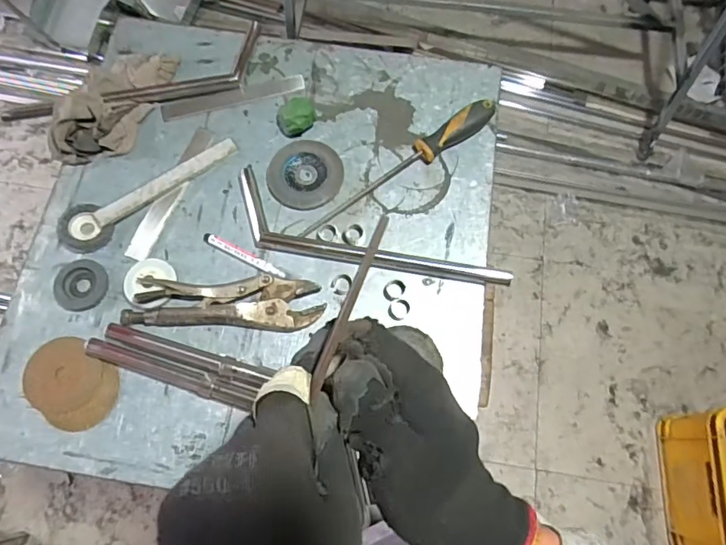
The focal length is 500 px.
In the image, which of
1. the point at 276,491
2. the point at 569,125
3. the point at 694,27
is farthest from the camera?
the point at 694,27

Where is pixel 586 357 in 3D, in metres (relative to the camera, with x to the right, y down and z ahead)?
(0.655, 0.250, 1.463)

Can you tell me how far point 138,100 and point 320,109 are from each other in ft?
0.792

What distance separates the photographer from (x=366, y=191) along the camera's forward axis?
2.087ft

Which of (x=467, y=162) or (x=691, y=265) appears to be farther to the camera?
(x=691, y=265)

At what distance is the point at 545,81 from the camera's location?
175.9 cm

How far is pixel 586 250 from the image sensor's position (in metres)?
1.585

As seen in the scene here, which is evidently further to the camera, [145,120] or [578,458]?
[578,458]

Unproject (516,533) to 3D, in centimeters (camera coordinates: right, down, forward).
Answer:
(8.4, 14.3, 27.5)

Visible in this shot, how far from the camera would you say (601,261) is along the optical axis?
1.571 m

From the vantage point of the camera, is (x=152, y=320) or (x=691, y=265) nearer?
(x=152, y=320)

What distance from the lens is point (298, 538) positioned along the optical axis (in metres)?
0.220

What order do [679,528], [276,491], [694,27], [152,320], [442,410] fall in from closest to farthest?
[276,491] → [442,410] → [152,320] → [679,528] → [694,27]

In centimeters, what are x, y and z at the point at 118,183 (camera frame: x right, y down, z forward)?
(-31.6, -11.5, 64.5)

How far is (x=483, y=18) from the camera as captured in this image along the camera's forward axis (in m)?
1.901

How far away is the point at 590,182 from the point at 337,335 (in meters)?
1.599

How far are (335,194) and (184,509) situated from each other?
1.490ft

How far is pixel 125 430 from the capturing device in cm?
54.1

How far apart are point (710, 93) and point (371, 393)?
82.28 inches

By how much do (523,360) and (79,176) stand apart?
1222mm

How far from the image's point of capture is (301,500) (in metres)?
0.226

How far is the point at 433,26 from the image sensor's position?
6.181 feet

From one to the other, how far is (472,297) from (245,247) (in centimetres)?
28.1
